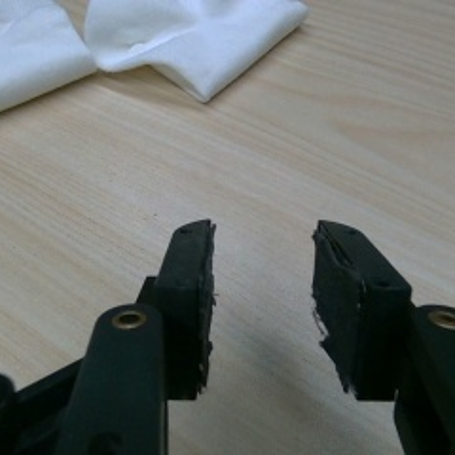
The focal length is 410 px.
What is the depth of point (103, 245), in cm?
14.7
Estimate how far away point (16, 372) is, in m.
0.123
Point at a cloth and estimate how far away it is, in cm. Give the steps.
Position in the image: (200, 38)
Opposite edges: (91, 51), (268, 51)
Span in the image = 268 - 91 = 177 px
Real span ≈ 8.3 cm
Depth = focal length * real span / span in the image = 410 * 8.3 / 177 = 19.2 cm
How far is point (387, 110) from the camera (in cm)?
18.5
